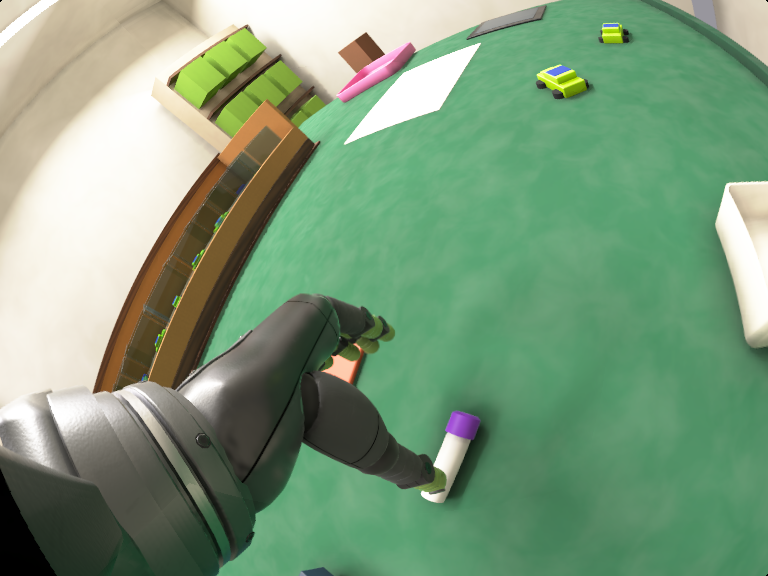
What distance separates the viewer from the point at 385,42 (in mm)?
1697

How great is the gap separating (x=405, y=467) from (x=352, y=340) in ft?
0.375

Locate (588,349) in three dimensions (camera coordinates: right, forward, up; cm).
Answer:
(15.7, 17.9, -4.7)

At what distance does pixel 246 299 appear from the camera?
63.2 cm

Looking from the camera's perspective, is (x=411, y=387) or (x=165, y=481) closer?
(x=165, y=481)

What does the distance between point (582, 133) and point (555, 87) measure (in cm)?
13.5

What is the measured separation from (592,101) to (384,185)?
0.380m

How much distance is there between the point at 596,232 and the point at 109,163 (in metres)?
2.765

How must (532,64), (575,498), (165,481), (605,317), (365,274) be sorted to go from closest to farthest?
(165,481) < (575,498) < (605,317) < (365,274) < (532,64)

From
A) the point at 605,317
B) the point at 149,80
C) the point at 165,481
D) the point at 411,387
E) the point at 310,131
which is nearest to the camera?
the point at 165,481

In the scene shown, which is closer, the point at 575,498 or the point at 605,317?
the point at 575,498

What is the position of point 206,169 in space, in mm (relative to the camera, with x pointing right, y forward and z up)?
(-863, 1137, 576)

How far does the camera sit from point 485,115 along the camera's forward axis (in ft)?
1.369

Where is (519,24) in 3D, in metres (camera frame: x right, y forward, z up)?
(0.445, 0.587, 0.865)

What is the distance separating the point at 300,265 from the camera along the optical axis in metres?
0.532

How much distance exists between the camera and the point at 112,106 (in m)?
1.262

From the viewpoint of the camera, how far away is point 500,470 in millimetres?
175

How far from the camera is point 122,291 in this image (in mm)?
1544

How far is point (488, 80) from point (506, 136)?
0.859 feet

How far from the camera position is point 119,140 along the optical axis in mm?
1391

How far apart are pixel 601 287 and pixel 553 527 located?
7.51 inches

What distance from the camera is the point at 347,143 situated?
760 mm

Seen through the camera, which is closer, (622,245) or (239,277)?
(622,245)
